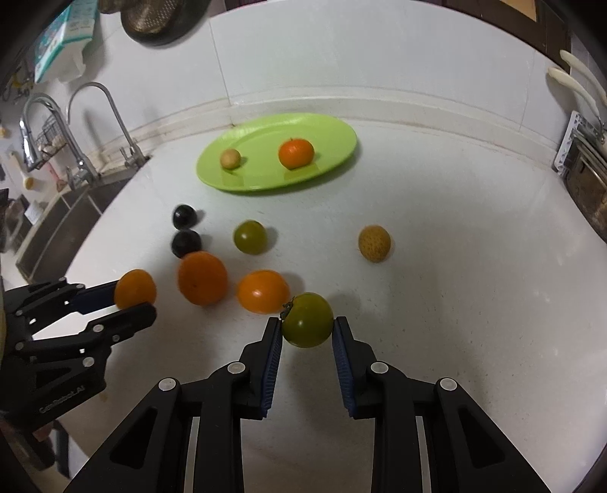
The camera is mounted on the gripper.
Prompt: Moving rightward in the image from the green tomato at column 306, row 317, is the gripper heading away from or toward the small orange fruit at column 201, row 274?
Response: away from

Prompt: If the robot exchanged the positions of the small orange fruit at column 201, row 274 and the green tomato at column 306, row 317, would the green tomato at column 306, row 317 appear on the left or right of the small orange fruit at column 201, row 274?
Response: left

